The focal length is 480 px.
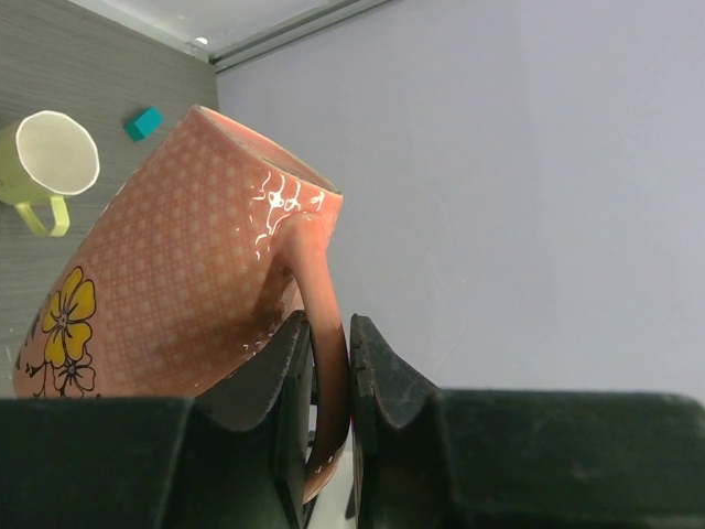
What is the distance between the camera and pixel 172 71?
753 mm

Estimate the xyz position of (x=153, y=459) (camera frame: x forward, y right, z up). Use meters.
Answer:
(0.035, -0.015, -0.014)

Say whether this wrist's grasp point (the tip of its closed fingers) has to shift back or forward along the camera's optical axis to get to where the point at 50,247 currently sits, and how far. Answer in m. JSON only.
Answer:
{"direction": "forward", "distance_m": 0.398}

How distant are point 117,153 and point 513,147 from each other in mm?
546

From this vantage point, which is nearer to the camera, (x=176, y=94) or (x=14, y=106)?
(x=14, y=106)

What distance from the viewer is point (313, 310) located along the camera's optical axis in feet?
0.42

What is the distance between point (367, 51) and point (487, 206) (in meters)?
0.31

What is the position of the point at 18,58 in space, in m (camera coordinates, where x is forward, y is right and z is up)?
(0.539, -0.391, 0.241)

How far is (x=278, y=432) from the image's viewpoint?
0.08 metres

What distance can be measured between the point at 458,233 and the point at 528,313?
0.484 ft

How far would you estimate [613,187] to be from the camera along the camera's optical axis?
24.09 inches

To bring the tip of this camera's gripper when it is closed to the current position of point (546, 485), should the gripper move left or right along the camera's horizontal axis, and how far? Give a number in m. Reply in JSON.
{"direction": "right", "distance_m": 0.020}

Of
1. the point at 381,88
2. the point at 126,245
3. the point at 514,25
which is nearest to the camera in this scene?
the point at 126,245

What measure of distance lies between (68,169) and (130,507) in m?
0.55

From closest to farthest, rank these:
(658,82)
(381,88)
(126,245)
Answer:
(126,245)
(658,82)
(381,88)

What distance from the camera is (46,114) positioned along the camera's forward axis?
17.47 inches

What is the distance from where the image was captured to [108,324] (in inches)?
5.28

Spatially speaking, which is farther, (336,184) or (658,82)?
(336,184)

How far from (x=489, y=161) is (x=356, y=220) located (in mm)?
221

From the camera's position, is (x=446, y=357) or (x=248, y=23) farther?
(x=248, y=23)

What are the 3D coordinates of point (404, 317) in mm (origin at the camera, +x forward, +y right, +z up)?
(737, 80, -82)

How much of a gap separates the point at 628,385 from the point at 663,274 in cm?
14.5

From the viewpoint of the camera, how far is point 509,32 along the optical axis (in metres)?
0.66

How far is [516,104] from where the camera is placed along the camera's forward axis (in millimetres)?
660

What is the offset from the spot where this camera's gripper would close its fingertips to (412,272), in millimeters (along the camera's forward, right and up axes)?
(581, 99, 6)

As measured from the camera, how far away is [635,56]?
597 millimetres

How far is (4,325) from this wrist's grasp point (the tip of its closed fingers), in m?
0.51
